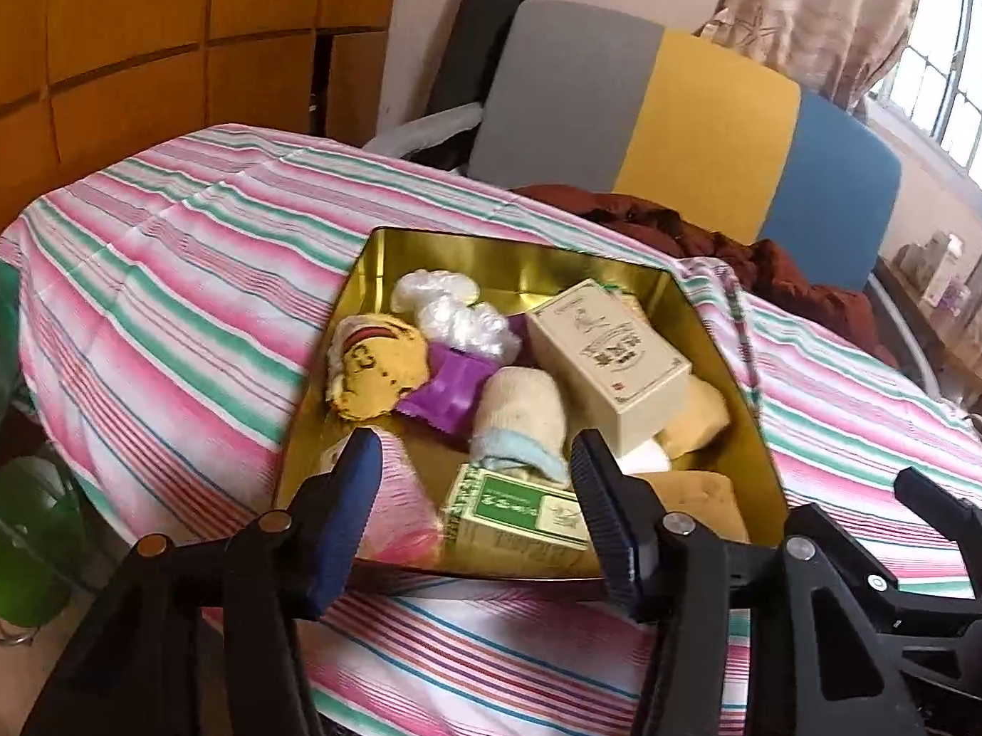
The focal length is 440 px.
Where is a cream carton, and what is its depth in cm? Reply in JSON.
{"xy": [610, 368], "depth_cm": 22.7}
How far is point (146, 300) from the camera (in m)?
0.30
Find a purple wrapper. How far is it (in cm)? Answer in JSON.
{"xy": [450, 386], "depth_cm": 25.4}
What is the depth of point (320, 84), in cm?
107.8
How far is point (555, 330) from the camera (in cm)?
25.6
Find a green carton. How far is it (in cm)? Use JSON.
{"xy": [521, 517], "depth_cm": 19.0}
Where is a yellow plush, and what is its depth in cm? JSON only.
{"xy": [379, 368], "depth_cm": 23.5}
